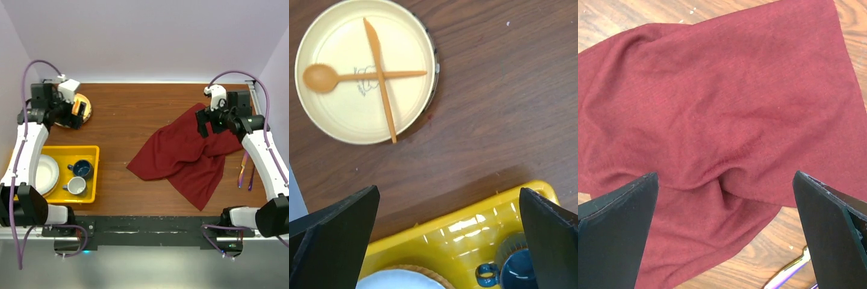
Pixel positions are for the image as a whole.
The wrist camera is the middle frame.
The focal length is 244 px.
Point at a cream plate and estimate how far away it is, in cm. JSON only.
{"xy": [339, 118], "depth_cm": 35.9}
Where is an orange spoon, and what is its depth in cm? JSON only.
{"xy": [320, 76], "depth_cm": 34.9}
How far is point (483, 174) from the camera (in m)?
0.353
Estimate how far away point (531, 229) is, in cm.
12.4
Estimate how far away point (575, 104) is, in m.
0.339
